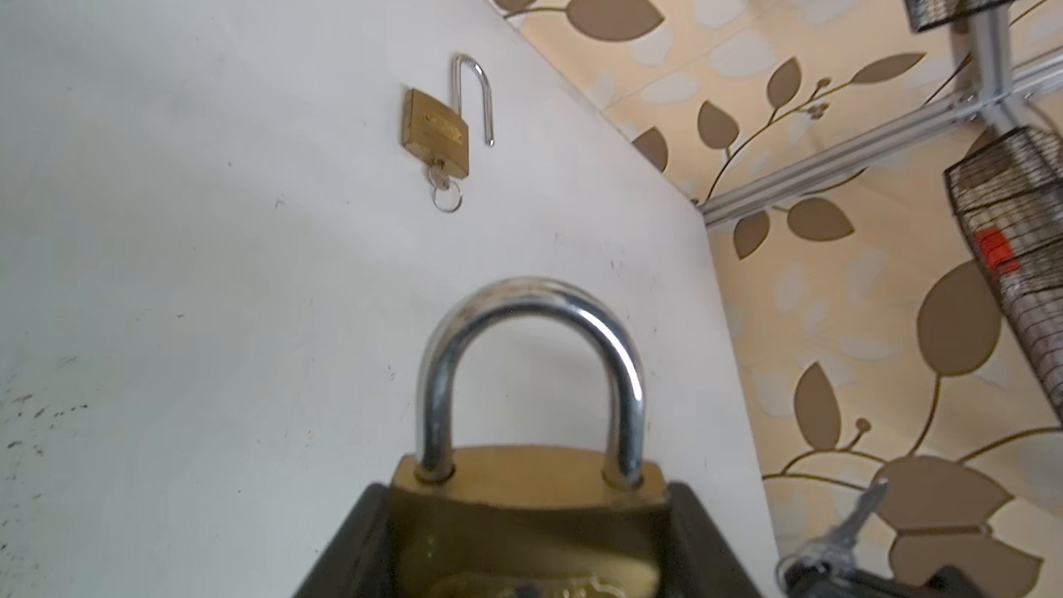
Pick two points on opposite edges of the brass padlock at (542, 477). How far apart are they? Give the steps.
Actual span ≈ 4.6 cm
Opposite edges: (393, 477), (663, 477)
Apparent span = 663 − 393 = 270 px
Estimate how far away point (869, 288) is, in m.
0.705
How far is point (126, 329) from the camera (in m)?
0.199
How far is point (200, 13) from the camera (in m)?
0.270
